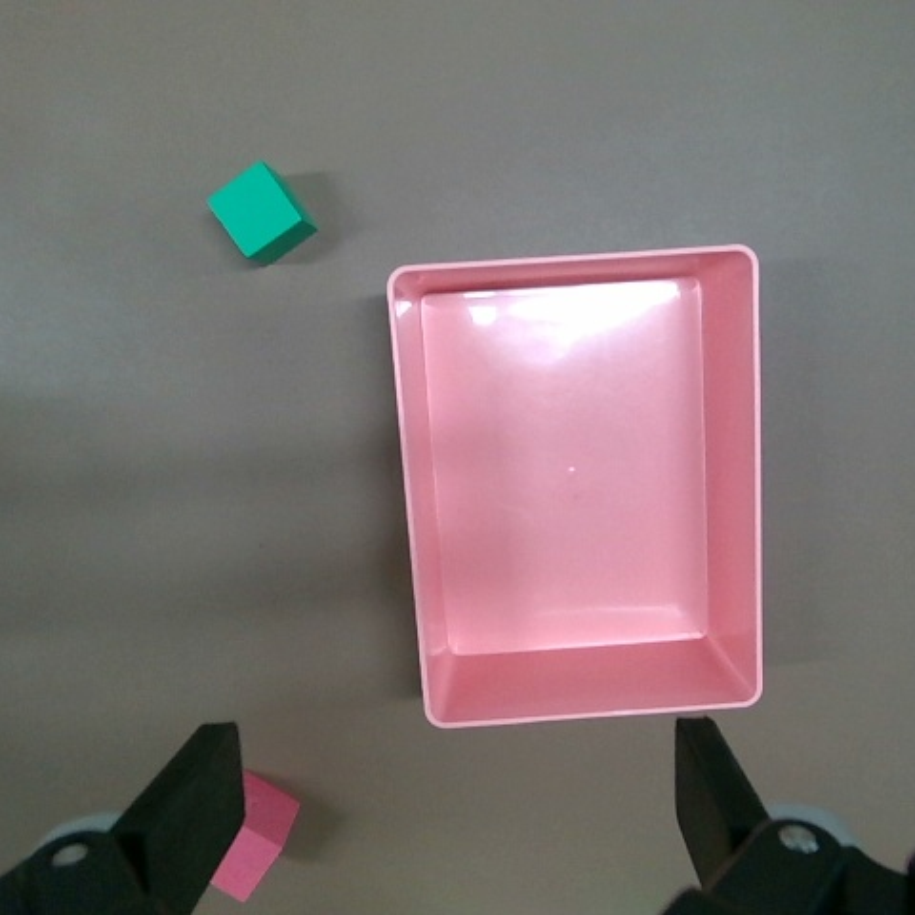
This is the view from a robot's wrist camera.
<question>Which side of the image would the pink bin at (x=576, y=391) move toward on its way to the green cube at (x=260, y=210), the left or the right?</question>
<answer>left</answer>
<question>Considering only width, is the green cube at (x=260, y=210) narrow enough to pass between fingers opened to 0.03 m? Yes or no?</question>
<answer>no</answer>
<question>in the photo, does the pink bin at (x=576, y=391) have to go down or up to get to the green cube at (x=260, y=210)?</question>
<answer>up</answer>
